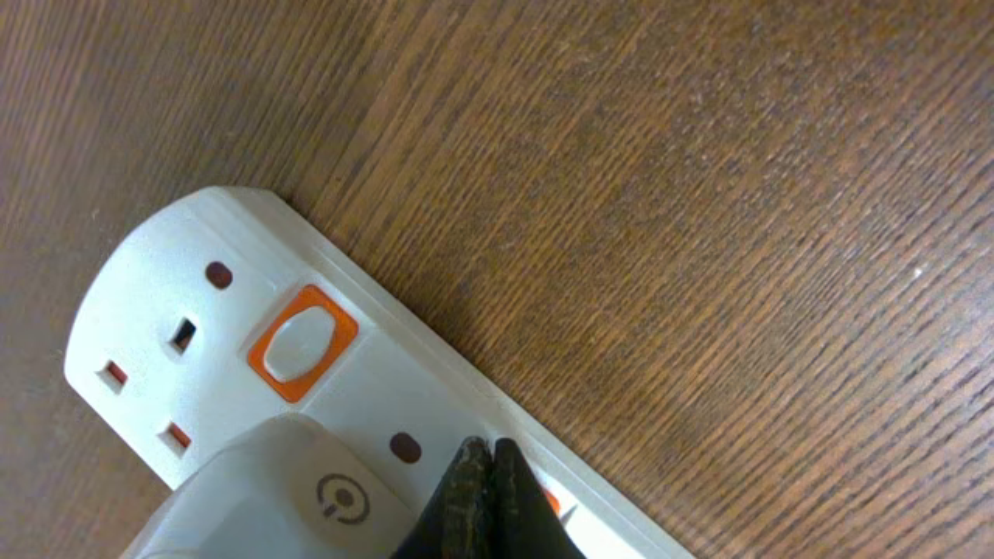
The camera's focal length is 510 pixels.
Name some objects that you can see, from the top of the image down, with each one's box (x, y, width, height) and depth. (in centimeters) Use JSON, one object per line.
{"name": "white power strip", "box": [65, 188, 625, 369], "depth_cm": 10.9}
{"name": "white plug", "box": [123, 415, 292, 144], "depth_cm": 7.9}

